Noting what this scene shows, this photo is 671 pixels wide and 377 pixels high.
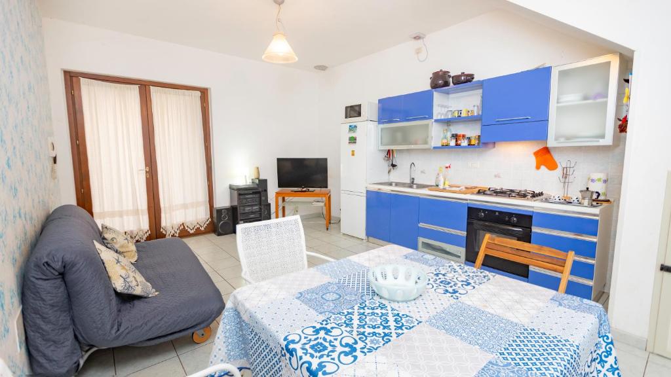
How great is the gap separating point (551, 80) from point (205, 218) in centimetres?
482

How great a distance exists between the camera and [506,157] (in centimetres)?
345

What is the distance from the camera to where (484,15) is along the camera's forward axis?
353 centimetres

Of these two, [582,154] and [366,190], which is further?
[366,190]

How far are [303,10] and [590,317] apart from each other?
351 cm

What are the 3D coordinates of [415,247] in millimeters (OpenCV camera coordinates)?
(1000, 739, 3857)

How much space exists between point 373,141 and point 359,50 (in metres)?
1.45

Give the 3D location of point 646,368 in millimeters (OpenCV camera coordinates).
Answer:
(1936, 1124, 1928)

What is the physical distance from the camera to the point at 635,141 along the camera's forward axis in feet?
6.66

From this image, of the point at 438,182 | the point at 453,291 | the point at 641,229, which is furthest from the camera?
the point at 438,182

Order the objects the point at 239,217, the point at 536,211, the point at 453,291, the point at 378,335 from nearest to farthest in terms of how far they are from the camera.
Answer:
the point at 378,335 → the point at 453,291 → the point at 536,211 → the point at 239,217

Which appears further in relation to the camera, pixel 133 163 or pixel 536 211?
pixel 133 163

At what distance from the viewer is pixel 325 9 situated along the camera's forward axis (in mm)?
3340

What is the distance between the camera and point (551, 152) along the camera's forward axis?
10.2ft

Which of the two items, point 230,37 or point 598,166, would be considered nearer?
point 598,166

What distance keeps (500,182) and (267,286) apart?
3.10 meters

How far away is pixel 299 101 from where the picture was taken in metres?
5.81

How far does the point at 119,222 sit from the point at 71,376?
306 centimetres

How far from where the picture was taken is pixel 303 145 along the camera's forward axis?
19.5ft

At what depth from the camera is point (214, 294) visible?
2111 millimetres

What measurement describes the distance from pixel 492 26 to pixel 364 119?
6.03 ft

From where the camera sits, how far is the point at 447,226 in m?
3.48

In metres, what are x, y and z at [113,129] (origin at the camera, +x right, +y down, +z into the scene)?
(-2.97, -0.78, 4.13)
